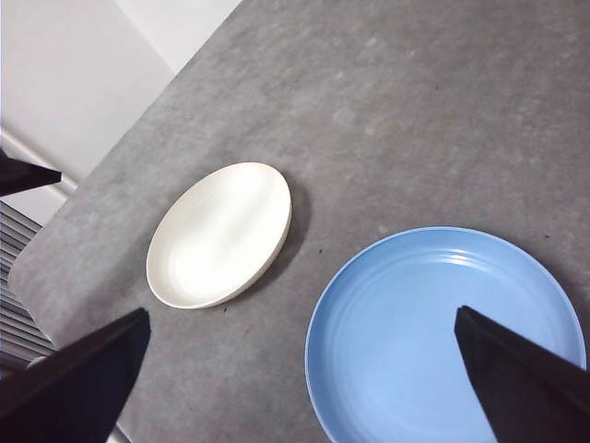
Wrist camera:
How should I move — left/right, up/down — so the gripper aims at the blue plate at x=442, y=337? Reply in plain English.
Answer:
Needs 10.9 centimetres to the right and 13.1 centimetres down to point at the blue plate at x=442, y=337.
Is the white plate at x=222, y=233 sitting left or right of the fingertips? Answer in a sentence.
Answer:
I'm going with left.
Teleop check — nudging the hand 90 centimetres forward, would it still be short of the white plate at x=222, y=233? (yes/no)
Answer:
No
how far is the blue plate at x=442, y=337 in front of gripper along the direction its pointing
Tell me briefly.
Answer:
About 16.6 centimetres, forward only.
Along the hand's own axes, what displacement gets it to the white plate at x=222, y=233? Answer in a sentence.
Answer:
The fingertips will meet the white plate at x=222, y=233 after a gripper-frame move of 9.8 centimetres to the left, 12.9 centimetres down and 36.8 centimetres forward.
